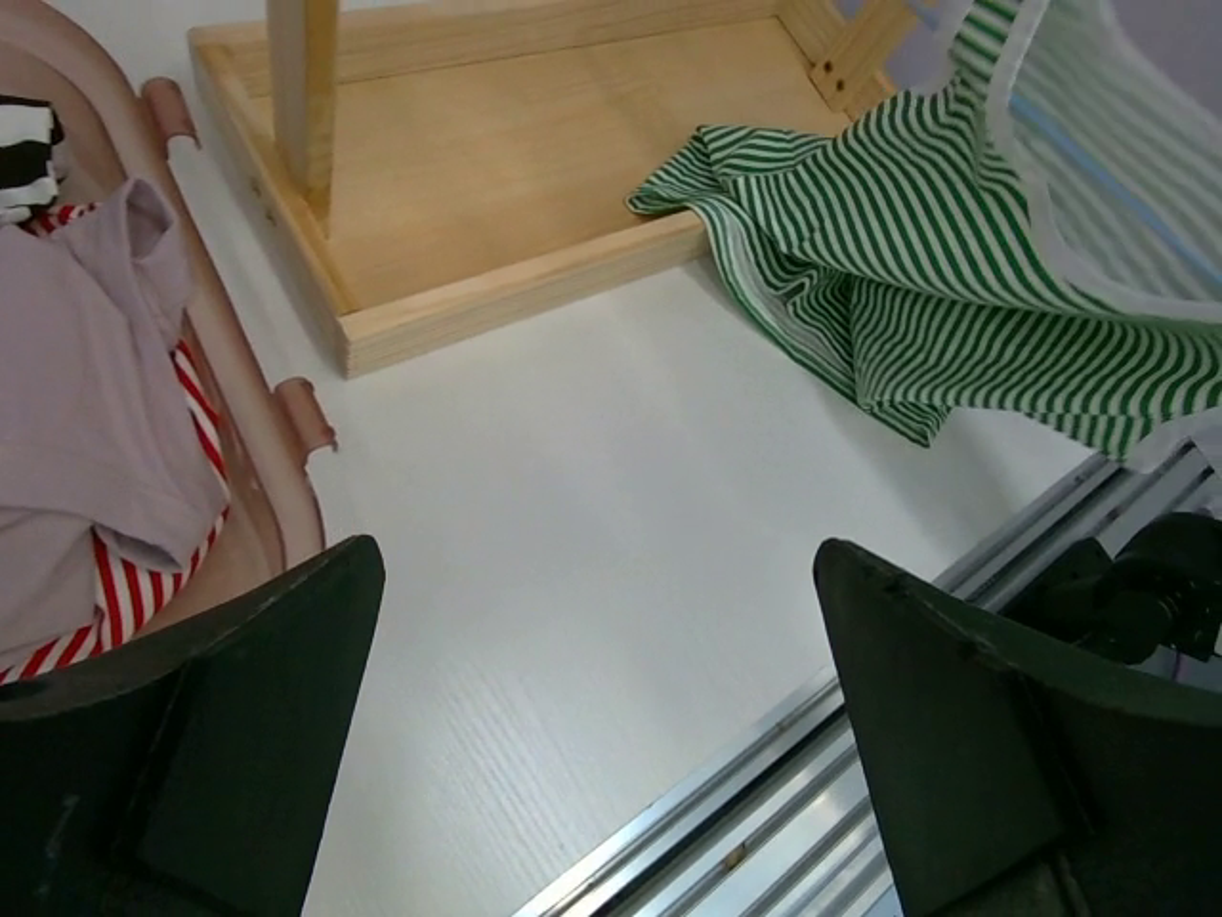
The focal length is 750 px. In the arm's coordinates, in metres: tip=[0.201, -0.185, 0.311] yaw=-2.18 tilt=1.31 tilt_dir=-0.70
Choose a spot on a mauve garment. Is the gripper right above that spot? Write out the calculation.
Mauve garment: at (100, 444)
Where the gripper would land: (426, 712)
Gap right in the picture ≈ -0.160 m
Gap up in the picture ≈ 0.092 m
Picture right, in the arm's axes = (cos(yaw), sin(yaw)) = (cos(-2.18), sin(-2.18)) = (-0.572, -0.820)
Picture up, in the arm's axes = (-sin(yaw), cos(yaw)) = (0.820, -0.572)
Move = gap right * picture right + gap up * picture up = -0.160 * (-0.572, -0.820) + 0.092 * (0.820, -0.572) = (0.167, 0.079) m
Target = tip + move = (0.201, -0.185) + (0.167, 0.079) = (0.368, -0.106) m
Distance to move = sqrt(0.167^2 + 0.079^2) = 0.185 m
Lined up (within 0.02 m)? 0.185 >= 0.02, so no
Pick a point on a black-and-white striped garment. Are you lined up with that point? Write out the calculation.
Black-and-white striped garment: at (31, 132)
Where the gripper would land: (426, 712)
Gap right in the picture ≈ -0.232 m
Gap up in the picture ≈ 0.252 m
Picture right, in the arm's axes = (cos(yaw), sin(yaw)) = (cos(-2.18), sin(-2.18)) = (-0.572, -0.820)
Picture up, in the arm's axes = (-sin(yaw), cos(yaw)) = (0.820, -0.572)
Move = gap right * picture right + gap up * picture up = -0.232 * (-0.572, -0.820) + 0.252 * (0.820, -0.572) = (0.339, 0.046) m
Target = tip + move = (0.201, -0.185) + (0.339, 0.046) = (0.540, -0.139) m
Distance to move = sqrt(0.339^2 + 0.046^2) = 0.342 m
Lined up (within 0.02 m)? 0.342 >= 0.02, so no
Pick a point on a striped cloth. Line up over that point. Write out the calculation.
Striped cloth: at (923, 253)
Where the gripper would land: (426, 712)
Gap right in the picture ≈ 0.266 m
Gap up in the picture ≈ 0.282 m
Picture right, in the arm's axes = (cos(yaw), sin(yaw)) = (cos(-2.18), sin(-2.18)) = (-0.572, -0.820)
Picture up, in the arm's axes = (-sin(yaw), cos(yaw)) = (0.820, -0.572)
Move = gap right * picture right + gap up * picture up = 0.266 * (-0.572, -0.820) + 0.282 * (0.820, -0.572) = (0.079, -0.379) m
Target = tip + move = (0.201, -0.185) + (0.079, -0.379) = (0.280, -0.564) m
Distance to move = sqrt(0.079^2 + (-0.379)^2) = 0.387 m
Already lined up (within 0.02 m)? 0.387 >= 0.02, so no
